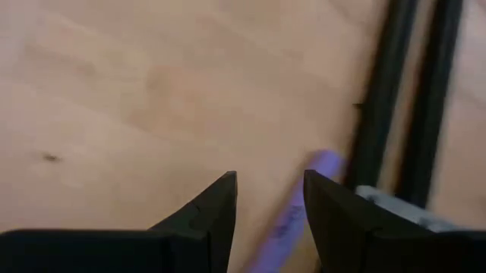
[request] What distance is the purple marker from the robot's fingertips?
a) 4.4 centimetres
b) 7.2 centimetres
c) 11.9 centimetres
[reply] b
